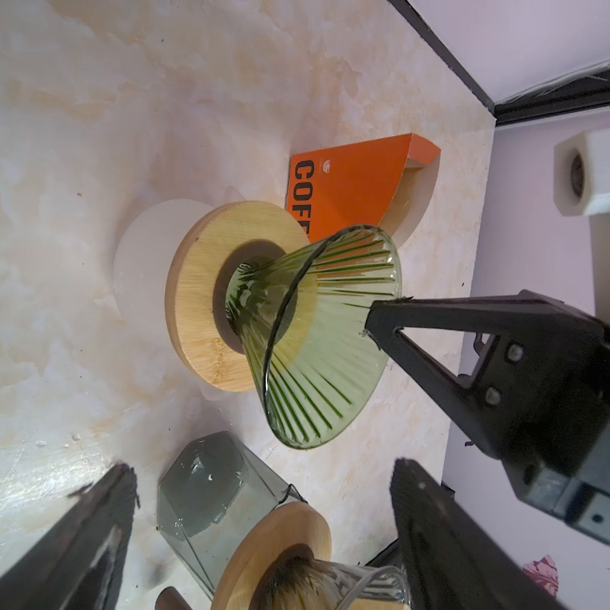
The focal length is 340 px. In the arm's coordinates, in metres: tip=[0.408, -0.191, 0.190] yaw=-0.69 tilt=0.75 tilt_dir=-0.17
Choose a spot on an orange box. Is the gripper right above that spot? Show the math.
Orange box: at (366, 183)
Spot straight below the gripper: (92, 345)
Error right in the picture ≈ 0.178 m
Error up in the picture ≈ 0.107 m
Picture right, in the arm's axes = (cos(yaw), sin(yaw)) = (cos(-0.69), sin(-0.69)) = (0.771, -0.637)
Picture up, in the arm's axes = (-sin(yaw), cos(yaw)) = (0.637, 0.771)
Move = error right × picture right + error up × picture up = 0.178 × (0.771, -0.637) + 0.107 × (0.637, 0.771) = (0.205, -0.031) m
New position = tip + move = (0.408, -0.191) + (0.205, -0.031) = (0.613, -0.222) m
Length of the move = √(0.205² + (-0.031)²) = 0.207 m
Lined up (within 0.02 m)? 0.207 ≥ 0.02, so no
